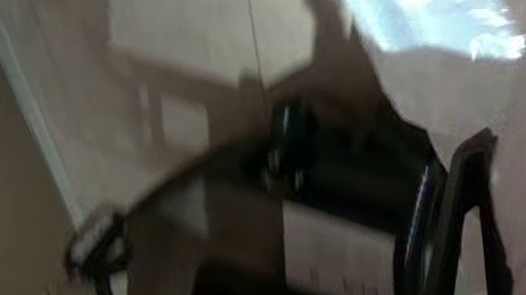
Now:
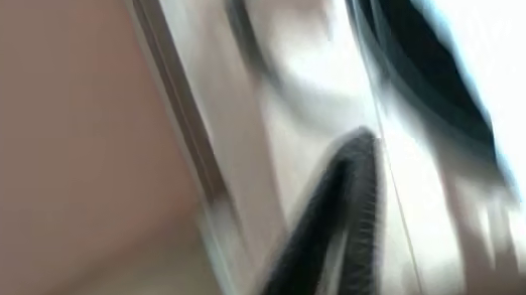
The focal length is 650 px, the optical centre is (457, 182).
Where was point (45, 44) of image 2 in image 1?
out of view
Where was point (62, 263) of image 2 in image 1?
out of view
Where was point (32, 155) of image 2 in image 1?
out of view
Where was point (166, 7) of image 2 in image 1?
out of view
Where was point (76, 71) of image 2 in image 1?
out of view
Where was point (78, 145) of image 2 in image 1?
out of view
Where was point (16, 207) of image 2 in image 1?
out of view
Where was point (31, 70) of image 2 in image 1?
out of view
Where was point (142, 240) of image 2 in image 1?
out of view
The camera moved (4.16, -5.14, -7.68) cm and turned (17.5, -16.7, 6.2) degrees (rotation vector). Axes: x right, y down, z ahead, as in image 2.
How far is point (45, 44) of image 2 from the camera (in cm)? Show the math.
Match in image 1: out of view, so can't triangulate
Depth by eye ≈ 69.0 cm
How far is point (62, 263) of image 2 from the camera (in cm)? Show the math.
Match in image 1: out of view, so can't triangulate
Depth by eye ≈ 70.8 cm
